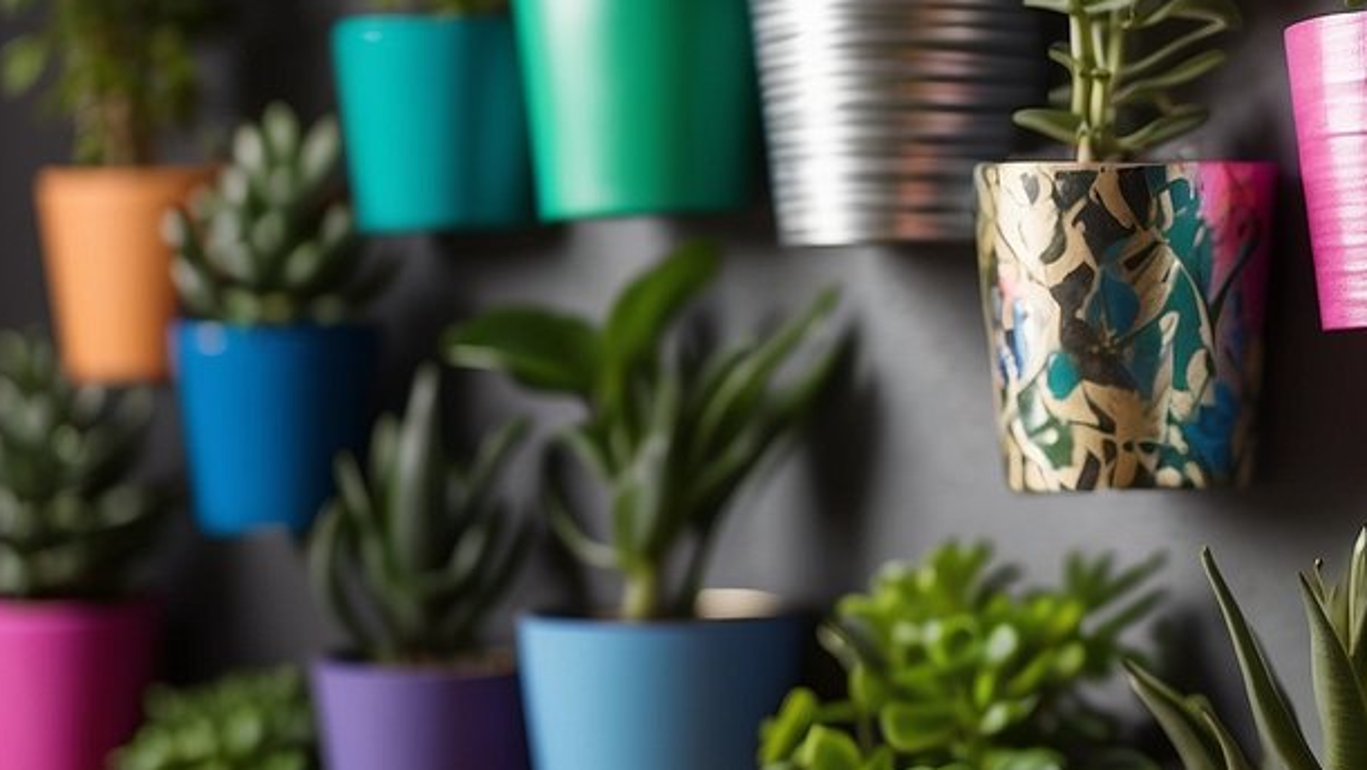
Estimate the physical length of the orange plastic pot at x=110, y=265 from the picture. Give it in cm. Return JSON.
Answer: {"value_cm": 10.0}
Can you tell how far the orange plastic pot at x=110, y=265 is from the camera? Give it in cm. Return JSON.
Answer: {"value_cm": 182.0}
